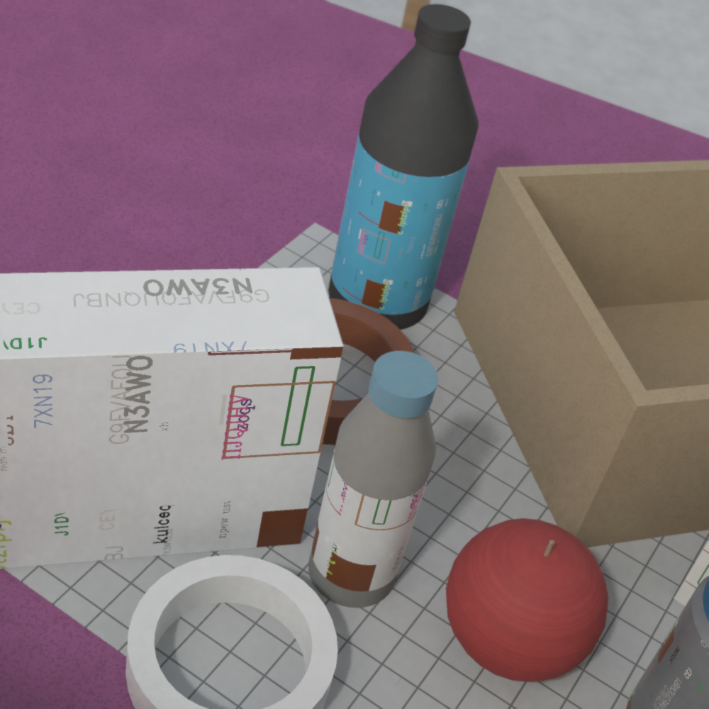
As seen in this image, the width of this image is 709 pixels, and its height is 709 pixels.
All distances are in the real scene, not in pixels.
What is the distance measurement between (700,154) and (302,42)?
1.155 feet

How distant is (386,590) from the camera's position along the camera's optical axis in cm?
63.7

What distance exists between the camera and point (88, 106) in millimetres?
922

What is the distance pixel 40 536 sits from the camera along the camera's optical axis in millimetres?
604

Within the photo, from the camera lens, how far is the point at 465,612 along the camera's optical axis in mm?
587

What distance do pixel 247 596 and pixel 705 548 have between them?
24.2 centimetres

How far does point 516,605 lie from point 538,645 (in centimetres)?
2.2

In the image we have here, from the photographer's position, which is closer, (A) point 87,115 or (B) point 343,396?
(B) point 343,396

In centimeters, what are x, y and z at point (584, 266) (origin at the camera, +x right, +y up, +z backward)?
(15.4, 5.9, -80.8)

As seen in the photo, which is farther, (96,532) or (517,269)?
(517,269)

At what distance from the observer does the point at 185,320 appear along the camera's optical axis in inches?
21.60

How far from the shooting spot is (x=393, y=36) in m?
1.076

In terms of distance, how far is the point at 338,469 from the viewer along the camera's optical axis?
579mm

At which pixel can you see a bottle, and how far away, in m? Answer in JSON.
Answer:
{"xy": [376, 483], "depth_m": 0.565}

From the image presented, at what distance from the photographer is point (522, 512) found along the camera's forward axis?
0.701 metres

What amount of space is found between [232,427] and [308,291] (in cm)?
7.4

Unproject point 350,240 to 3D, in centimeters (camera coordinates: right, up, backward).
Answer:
(-0.2, 7.2, -76.0)

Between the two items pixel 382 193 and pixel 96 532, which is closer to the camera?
pixel 96 532
